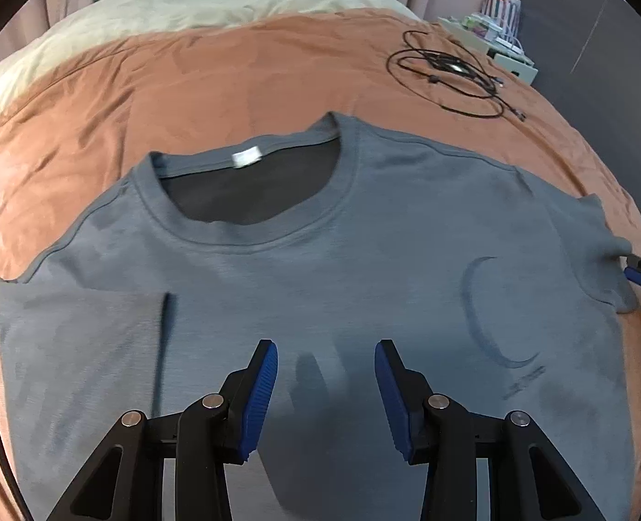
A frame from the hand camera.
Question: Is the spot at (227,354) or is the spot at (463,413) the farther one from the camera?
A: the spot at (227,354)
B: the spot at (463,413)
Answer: A

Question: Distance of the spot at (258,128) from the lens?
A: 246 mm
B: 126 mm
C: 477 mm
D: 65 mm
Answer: A

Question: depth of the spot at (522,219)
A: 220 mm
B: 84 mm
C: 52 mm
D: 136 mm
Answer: A

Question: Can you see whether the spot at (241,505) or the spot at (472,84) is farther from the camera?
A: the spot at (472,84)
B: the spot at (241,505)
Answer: A

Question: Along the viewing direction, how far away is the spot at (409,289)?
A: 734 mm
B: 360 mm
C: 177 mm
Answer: C

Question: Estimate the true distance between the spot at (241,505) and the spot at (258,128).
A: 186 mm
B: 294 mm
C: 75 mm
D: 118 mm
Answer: B

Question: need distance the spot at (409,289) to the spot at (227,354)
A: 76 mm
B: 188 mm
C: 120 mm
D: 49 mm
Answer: C

